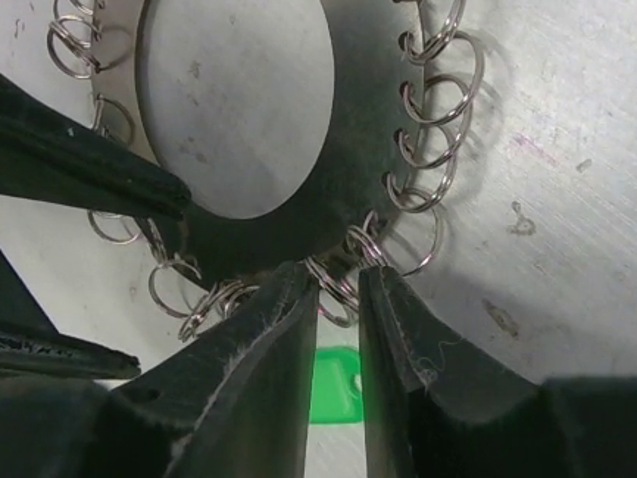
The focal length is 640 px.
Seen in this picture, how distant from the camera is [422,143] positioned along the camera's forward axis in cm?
15.4

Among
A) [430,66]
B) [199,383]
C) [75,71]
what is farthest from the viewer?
[75,71]

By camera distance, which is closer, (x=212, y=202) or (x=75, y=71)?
(x=212, y=202)

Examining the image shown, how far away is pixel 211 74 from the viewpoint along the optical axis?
0.199m

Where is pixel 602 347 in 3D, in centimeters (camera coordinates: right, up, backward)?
(6.1, -2.3, -13.6)

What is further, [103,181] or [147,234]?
[147,234]

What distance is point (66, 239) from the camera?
0.905ft

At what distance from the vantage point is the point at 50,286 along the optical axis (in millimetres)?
293

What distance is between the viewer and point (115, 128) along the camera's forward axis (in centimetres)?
23.4

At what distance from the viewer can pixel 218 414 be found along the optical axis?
6.3 cm

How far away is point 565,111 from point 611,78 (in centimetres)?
1.1

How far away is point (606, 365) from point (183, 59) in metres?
0.153

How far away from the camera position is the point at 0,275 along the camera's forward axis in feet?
1.060

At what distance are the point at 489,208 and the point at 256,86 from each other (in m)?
0.080

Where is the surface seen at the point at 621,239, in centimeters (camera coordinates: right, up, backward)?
(6.3, 0.0, -12.9)

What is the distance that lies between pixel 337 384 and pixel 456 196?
0.226 feet

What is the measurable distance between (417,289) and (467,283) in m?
0.015

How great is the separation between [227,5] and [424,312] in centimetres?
12.4

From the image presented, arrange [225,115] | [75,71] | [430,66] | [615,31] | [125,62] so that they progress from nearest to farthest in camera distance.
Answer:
[615,31] < [430,66] < [225,115] < [125,62] < [75,71]

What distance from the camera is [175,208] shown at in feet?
0.536

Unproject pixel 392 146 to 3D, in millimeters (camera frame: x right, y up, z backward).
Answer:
(19, 23, -159)

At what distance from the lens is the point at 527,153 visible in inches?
5.45
